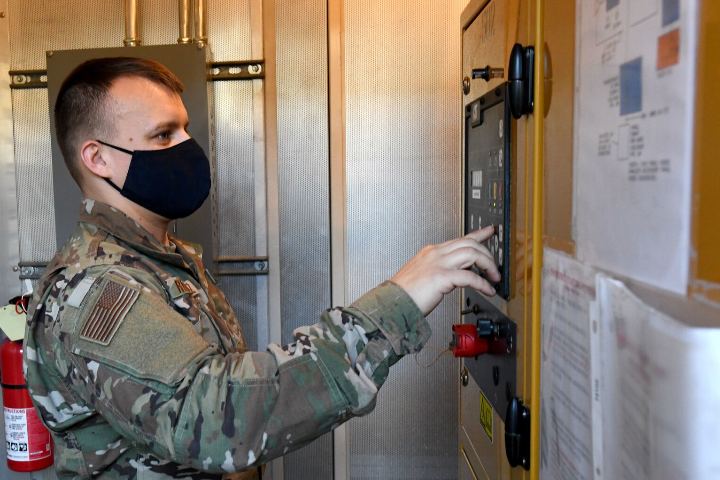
sensor-to-black face mask distance = 5.5 ft.
